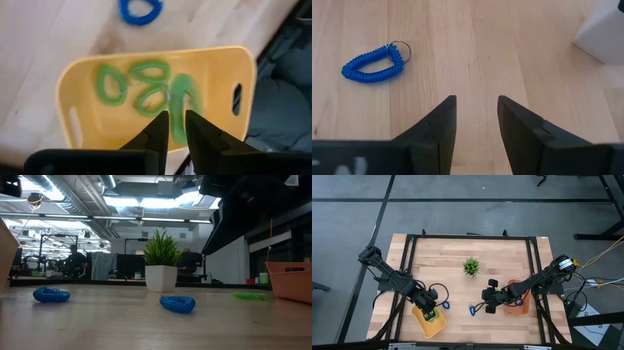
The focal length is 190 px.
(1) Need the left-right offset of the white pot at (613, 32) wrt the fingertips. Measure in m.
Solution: 0.134 to the right
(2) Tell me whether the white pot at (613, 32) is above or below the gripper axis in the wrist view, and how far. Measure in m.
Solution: 0.035 up
